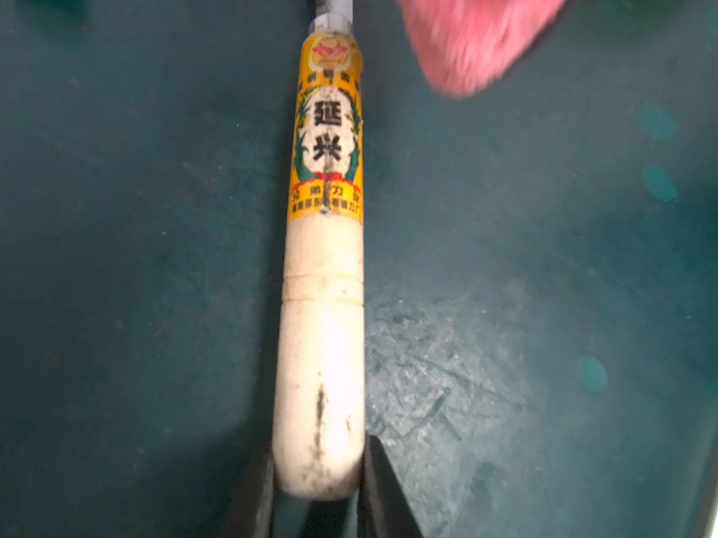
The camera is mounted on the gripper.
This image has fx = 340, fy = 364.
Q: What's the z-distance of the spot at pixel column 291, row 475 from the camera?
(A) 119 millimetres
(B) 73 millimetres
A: B
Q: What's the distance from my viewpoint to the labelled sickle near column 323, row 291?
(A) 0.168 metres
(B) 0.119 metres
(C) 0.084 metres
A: C
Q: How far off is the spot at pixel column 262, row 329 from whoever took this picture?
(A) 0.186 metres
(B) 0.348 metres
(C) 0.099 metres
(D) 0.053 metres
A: C
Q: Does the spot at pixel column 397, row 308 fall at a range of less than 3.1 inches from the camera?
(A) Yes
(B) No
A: B
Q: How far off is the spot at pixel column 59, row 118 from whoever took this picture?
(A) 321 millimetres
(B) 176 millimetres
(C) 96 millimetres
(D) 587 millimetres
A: C
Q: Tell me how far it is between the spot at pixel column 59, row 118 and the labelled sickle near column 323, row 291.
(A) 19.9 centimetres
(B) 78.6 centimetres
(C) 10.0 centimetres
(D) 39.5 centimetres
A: C
